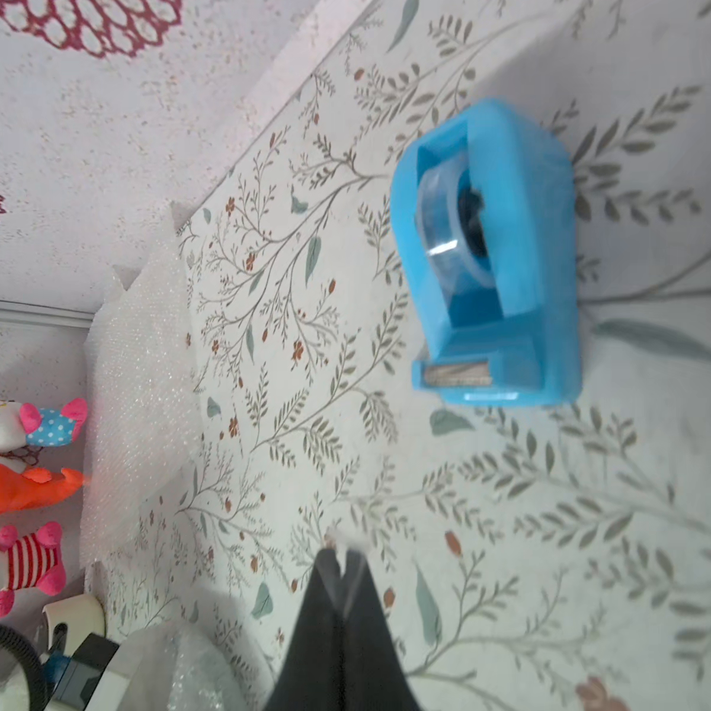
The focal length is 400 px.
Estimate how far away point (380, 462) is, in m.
0.21
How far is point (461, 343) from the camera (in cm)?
15.0
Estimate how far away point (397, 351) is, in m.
0.21
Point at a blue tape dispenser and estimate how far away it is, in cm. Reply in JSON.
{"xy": [481, 203], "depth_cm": 13.2}
